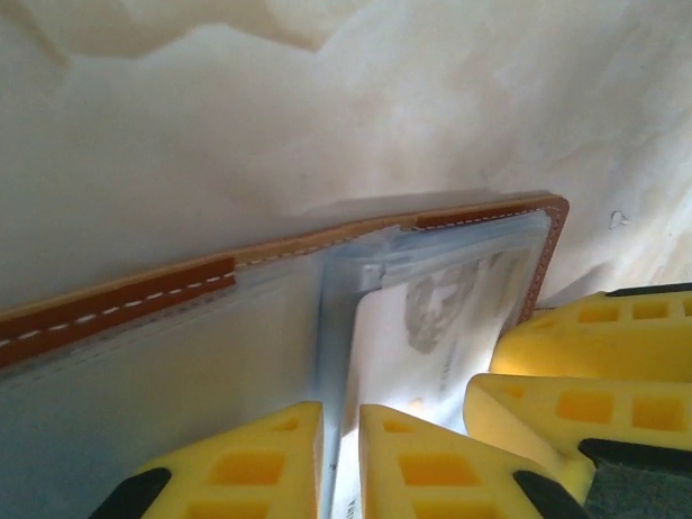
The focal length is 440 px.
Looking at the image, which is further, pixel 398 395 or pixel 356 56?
pixel 398 395

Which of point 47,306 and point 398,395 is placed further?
point 398,395

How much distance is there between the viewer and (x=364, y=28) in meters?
0.071

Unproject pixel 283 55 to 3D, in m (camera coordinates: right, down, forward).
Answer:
(-0.009, -0.030, 0.066)

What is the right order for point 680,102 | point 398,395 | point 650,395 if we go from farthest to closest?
1. point 680,102
2. point 398,395
3. point 650,395

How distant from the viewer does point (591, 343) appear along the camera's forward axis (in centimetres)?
11.4

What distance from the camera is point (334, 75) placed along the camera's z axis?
0.236 feet

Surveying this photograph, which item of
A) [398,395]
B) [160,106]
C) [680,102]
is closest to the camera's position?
[160,106]

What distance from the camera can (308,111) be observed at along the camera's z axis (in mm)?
72

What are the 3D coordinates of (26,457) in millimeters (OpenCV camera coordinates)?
(-48, 30, 64)

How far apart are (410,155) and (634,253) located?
14.1 cm

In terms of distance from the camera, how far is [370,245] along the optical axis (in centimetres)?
8.7

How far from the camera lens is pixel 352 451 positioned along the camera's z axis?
0.103 m

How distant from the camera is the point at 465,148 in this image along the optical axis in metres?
0.097

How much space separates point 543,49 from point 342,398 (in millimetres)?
88

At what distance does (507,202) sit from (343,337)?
5.6 centimetres

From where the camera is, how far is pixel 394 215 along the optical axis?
9.4 centimetres

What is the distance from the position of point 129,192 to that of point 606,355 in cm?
11.5

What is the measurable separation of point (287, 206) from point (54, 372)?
4.4 cm

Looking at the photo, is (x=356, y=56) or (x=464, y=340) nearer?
(x=356, y=56)

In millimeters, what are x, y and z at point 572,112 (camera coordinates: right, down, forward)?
(58, -38, 114)

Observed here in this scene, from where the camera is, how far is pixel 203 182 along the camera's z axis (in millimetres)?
67

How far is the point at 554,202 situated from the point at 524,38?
0.049 meters
